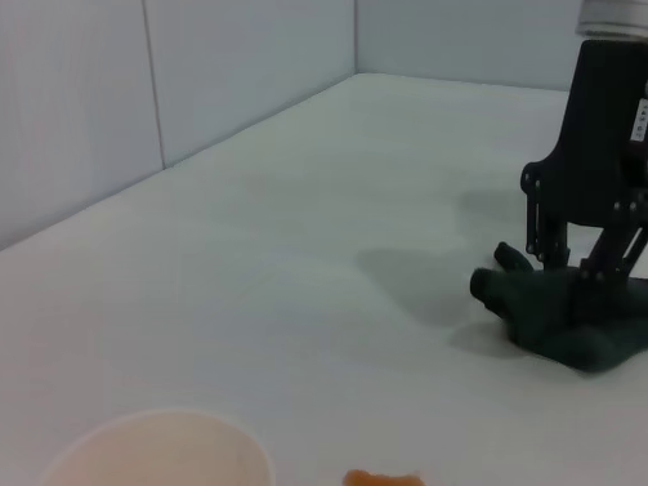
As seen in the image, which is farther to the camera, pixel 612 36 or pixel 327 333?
pixel 327 333

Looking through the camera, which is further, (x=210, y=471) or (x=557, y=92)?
(x=557, y=92)

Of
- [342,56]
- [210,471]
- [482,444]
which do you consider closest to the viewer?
[210,471]

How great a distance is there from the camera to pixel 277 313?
0.46 meters

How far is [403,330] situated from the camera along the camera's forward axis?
44.4cm

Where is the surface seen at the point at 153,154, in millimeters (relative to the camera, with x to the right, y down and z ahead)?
(-143, -75, 667)

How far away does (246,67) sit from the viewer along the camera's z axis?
76.4 cm

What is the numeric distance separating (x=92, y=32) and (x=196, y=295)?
0.757 ft

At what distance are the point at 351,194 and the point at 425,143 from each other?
0.14m

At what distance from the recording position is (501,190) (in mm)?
629

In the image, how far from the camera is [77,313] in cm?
46.8

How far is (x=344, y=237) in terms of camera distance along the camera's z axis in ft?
1.82

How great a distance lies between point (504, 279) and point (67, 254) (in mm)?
296

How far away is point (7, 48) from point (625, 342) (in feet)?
1.38

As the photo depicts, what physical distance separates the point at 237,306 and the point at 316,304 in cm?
4.7

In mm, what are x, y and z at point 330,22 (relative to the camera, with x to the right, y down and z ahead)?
(7, -253, 900)

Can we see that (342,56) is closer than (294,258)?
No

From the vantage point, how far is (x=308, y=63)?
2.859 feet

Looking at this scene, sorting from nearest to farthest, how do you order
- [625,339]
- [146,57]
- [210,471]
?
[210,471]
[625,339]
[146,57]

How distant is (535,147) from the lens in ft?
2.37

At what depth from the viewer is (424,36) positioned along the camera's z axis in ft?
3.05

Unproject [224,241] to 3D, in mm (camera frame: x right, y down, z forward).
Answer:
(-69, -1, 551)

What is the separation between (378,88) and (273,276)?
1.534ft
